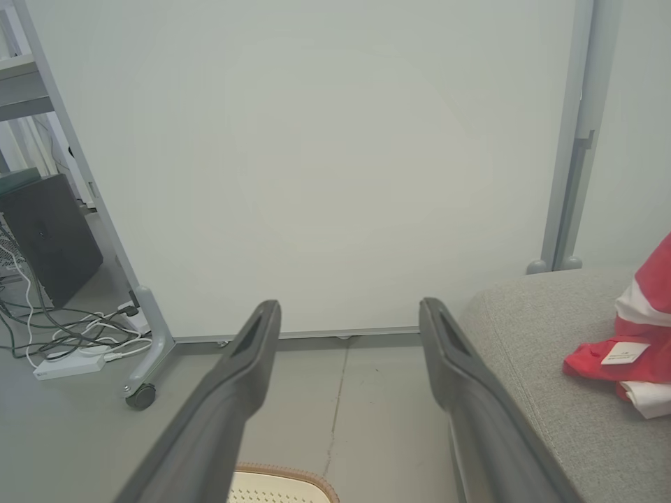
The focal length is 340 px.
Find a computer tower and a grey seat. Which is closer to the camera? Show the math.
Computer tower: at (33, 212), depth ≈ 129.0 cm
Grey seat: at (627, 455), depth ≈ 23.7 cm
Compare the depths: 23.7 < 129.0
Closer: grey seat
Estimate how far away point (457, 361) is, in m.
0.081
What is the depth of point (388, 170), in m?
0.681
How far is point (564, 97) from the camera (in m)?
0.599
